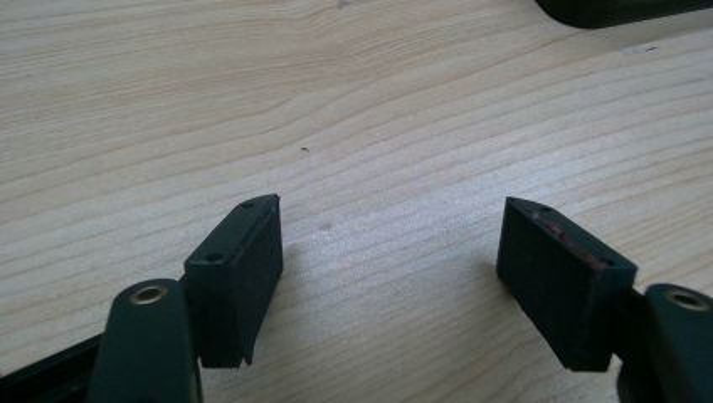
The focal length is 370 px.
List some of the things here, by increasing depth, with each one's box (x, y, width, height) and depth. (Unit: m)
- black plastic object: [87, 279, 115, 124], 0.054 m
- black plastic object: [182, 195, 101, 173], 0.069 m
- black plastic object: [496, 198, 141, 173], 0.072 m

